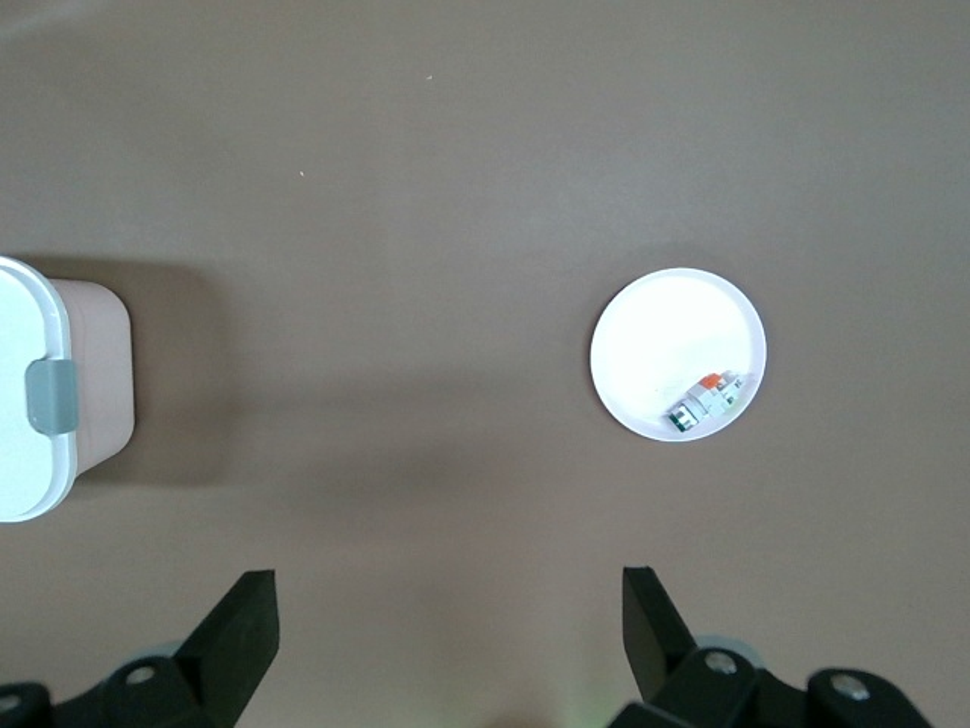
Would a ruler show the pink plate as wider than 250 mm?
Answer:
No.
Distance, the box at [29, 395] to the pink plate at [643, 342]? Answer in millimetres. Digits only.
Answer:
576
How much distance separates the camera from the box? Answer in millimetres. Digits only.
Answer:
496
distance camera the pink plate
Answer in millimetres. Digits only.
Answer:
629
